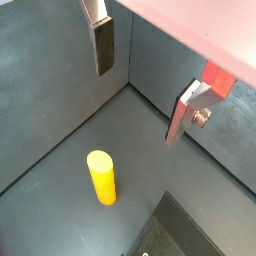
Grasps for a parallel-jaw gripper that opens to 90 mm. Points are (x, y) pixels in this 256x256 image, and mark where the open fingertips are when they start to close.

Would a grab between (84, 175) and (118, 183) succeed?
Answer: Yes

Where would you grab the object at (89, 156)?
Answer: [[76, 167], [130, 177]]

